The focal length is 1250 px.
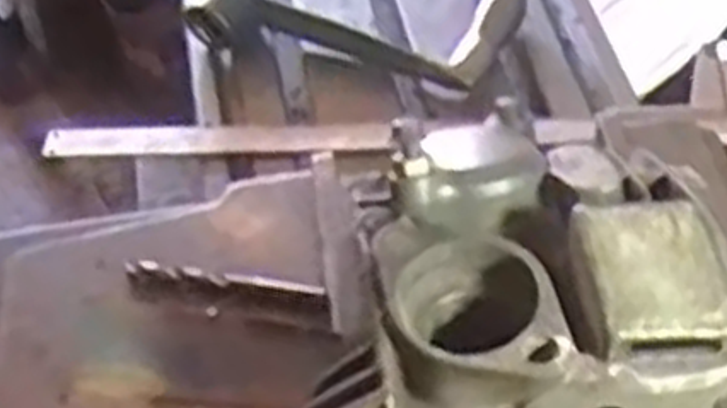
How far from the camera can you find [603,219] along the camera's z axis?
11.99 inches

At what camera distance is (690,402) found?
304 mm

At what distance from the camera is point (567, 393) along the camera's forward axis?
29.4cm

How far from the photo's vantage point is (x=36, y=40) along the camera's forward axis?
6.200 feet

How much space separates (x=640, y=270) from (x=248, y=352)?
14.6cm

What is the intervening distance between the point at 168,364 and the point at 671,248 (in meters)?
0.160

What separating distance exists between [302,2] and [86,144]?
159 millimetres

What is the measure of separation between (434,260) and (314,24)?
441 mm

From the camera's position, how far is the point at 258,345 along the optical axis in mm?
398

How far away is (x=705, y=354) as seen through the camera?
0.967 ft

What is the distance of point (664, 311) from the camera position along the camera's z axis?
291 mm

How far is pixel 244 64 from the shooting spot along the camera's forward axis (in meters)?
0.751

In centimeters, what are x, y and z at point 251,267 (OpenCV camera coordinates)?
(-4.1, 2.3, 46.0)

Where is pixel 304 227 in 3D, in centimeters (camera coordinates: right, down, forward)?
(-2.1, 0.9, 46.0)

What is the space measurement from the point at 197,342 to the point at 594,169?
5.37 inches

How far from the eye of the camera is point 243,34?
0.745 meters

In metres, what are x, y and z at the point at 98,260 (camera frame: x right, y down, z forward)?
(-0.097, 0.021, 0.466)
